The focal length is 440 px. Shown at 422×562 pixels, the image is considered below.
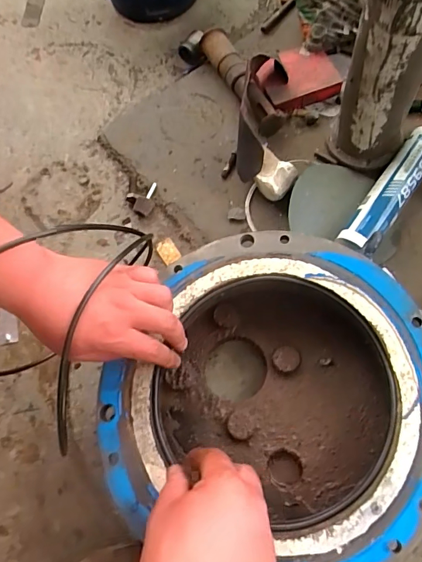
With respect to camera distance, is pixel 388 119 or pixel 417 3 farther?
pixel 388 119

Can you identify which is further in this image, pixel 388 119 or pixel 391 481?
pixel 388 119

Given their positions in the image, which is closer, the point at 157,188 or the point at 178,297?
the point at 178,297

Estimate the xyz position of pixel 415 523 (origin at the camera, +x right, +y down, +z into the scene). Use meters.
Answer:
(0.183, 0.215, 0.400)

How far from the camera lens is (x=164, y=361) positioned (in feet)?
1.49

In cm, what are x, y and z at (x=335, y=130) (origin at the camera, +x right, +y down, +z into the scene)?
(19.1, -23.1, 64.9)

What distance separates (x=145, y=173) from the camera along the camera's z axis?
0.68m

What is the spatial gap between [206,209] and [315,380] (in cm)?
28.5

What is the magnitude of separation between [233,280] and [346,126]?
282 mm

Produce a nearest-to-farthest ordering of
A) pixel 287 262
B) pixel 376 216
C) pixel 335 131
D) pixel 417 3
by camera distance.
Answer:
pixel 417 3 → pixel 287 262 → pixel 376 216 → pixel 335 131

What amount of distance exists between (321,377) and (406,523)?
6.66 inches

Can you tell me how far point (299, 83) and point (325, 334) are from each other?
1.309ft

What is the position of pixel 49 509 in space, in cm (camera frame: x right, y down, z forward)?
(-18.8, 26.7, 55.0)

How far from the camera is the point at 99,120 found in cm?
73.1

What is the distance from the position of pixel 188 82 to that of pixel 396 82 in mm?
371

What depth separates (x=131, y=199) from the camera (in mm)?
666

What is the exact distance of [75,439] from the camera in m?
0.57

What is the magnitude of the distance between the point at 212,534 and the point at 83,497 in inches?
11.45

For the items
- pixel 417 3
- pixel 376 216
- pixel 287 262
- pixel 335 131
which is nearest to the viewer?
pixel 417 3

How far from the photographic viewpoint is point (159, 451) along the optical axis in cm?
45.4

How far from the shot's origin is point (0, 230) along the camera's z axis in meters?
0.40

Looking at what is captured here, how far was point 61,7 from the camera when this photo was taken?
838 millimetres

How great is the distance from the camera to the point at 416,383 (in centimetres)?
44.1
